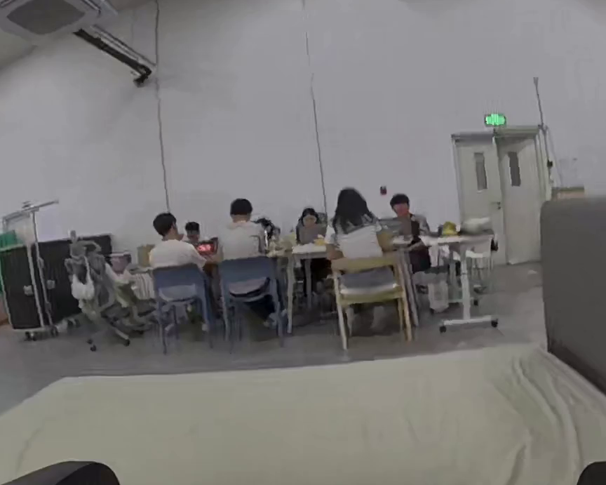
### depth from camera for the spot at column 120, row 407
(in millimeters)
I'd say 1192 mm.

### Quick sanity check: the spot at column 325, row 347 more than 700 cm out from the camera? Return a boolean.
False

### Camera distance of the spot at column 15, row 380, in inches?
It's about 120.2 in away.

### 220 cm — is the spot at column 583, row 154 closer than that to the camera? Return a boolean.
False

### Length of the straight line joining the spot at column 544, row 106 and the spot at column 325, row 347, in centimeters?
About 542.3 cm apart.

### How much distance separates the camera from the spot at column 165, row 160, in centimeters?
Estimated at 641.1 cm.

